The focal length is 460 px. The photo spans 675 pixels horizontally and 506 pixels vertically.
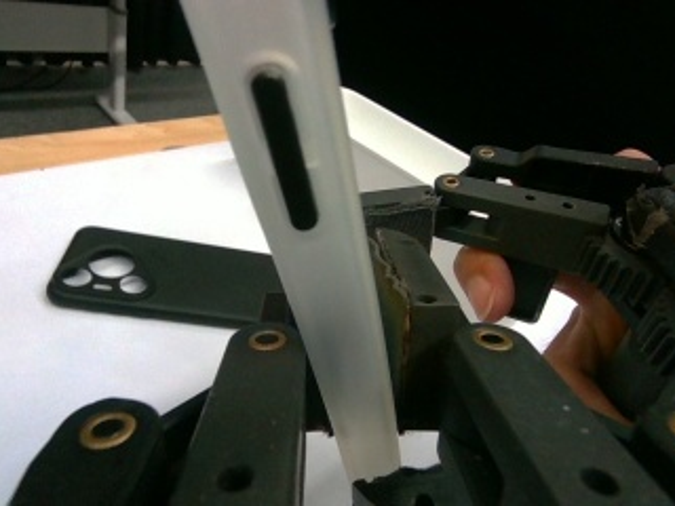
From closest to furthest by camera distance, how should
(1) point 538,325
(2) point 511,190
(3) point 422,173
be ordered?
1. (2) point 511,190
2. (1) point 538,325
3. (3) point 422,173

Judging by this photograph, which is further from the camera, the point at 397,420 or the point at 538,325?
the point at 538,325

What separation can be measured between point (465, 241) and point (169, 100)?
2.19 meters

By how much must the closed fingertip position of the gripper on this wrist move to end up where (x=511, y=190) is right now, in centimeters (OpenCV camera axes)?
(4.9, -2.1, 2.9)

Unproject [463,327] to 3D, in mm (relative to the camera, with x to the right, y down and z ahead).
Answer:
(21, 12, 78)

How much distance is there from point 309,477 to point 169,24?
240.7 centimetres

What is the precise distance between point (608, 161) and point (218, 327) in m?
0.24

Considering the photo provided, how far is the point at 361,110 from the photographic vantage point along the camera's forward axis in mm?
470

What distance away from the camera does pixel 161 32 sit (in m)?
2.16

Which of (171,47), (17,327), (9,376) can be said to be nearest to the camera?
(9,376)

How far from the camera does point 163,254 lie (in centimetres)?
32.8

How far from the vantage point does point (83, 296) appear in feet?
0.91

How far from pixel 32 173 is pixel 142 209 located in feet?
0.32

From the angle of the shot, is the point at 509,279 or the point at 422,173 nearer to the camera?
the point at 509,279

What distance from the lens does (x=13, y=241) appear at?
306 millimetres

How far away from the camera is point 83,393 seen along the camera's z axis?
0.782 feet

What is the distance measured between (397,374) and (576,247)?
0.08 m

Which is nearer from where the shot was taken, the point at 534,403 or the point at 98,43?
the point at 534,403

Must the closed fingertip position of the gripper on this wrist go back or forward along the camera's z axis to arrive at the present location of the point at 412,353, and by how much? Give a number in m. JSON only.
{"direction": "back", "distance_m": 0.034}

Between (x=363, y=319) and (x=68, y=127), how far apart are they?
190.0cm

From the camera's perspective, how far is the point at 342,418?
7.9cm

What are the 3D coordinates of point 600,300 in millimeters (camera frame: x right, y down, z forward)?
(83, 15, 150)

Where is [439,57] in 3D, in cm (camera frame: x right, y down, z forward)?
(20.3, -39.0, 92.6)

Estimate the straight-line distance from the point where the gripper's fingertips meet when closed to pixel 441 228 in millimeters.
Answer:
45

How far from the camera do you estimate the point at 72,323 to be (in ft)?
0.89

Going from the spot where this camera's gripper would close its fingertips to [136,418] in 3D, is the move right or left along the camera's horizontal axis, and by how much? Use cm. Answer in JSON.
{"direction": "left", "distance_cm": 2.9}

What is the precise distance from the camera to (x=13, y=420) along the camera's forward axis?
0.22m
